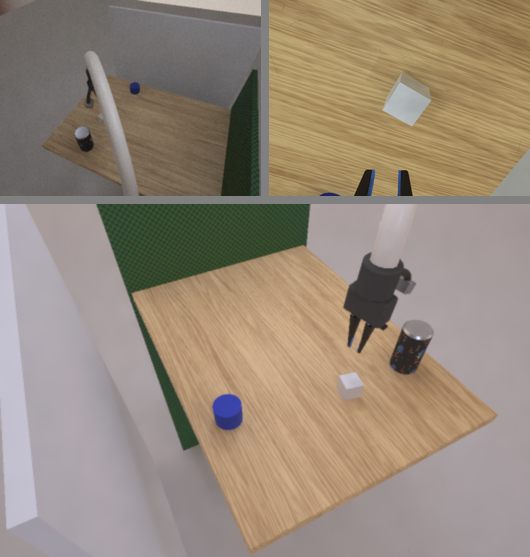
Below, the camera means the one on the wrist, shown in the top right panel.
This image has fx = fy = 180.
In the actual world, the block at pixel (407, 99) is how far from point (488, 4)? Roughly 13.7 cm in a straight line.
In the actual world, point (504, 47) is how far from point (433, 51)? Roughly 8.3 cm in a straight line.
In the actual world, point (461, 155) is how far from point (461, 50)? Roughly 16.4 cm in a straight line.
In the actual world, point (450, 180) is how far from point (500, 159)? Roughly 8.8 cm in a straight line.
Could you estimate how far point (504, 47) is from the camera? Looks like 21.7 cm.
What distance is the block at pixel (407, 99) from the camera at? It's 20.9 cm away.
